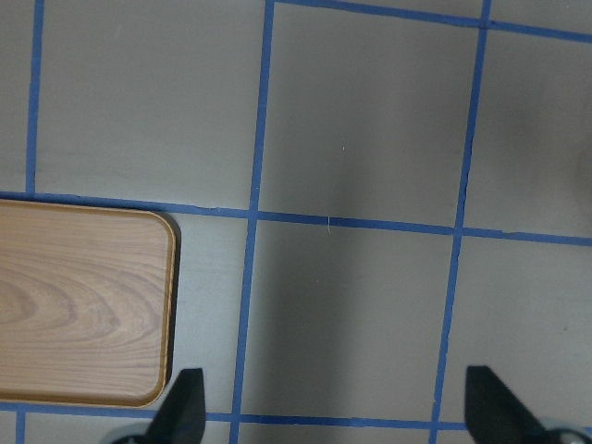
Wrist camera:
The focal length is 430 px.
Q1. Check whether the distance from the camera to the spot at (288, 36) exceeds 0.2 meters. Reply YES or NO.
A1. YES

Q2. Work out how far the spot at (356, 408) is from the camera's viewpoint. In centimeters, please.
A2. 51.3 centimeters

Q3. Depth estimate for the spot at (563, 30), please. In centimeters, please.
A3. 49.7 centimeters

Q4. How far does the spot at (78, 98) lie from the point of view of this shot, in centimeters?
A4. 46.2 centimeters

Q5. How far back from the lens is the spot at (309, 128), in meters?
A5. 0.484 meters

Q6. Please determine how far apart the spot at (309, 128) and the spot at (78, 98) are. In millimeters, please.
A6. 253 millimeters

